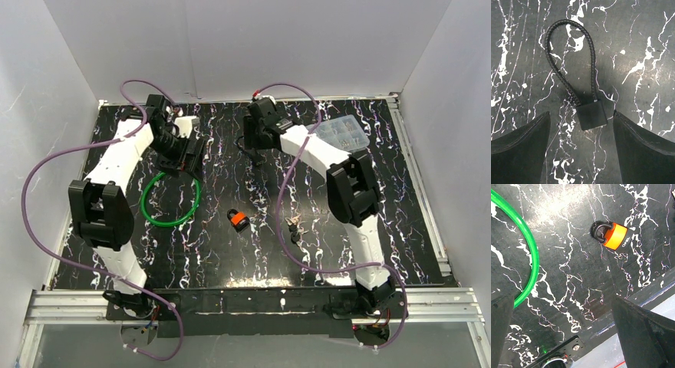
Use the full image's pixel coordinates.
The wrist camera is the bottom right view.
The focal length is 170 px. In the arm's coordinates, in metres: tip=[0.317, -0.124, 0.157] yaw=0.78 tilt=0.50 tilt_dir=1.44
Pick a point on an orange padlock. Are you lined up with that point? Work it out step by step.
Orange padlock: at (615, 236)
Spot straight below the gripper: (528, 246)
Gap right in the image ≈ 0.146 m
Gap up in the image ≈ 0.001 m
Image right, in the arm's axes = (cos(yaw), sin(yaw)) = (cos(0.78), sin(0.78)) = (0.711, 0.703)
Image up, in the arm's axes = (-sin(yaw), cos(yaw)) = (-0.703, 0.711)
Move = gap right × image right + gap up × image up = 0.146 × (0.711, 0.703) + 0.001 × (-0.703, 0.711) = (0.103, 0.103) m
Goal = tip + move = (0.317, -0.124) + (0.103, 0.103) = (0.420, -0.021) m
Distance to move = √(0.103² + 0.103²) = 0.146 m
Lined up (within 0.02 m)? 0.146 ≥ 0.02, so no
